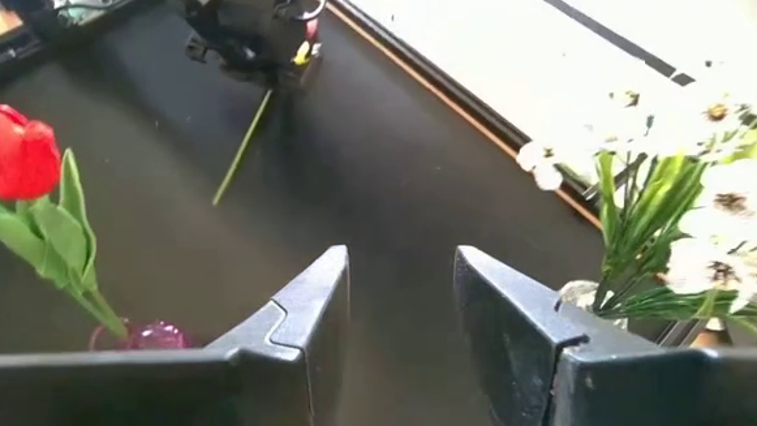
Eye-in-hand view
Would shoving the leaf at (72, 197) leftward bring it closer to the middle of the picture?
a. yes
b. no
Answer: b. no
Is the leaf neither left of the centre nor in the exact middle of the photo?
a. yes
b. no
Answer: b. no
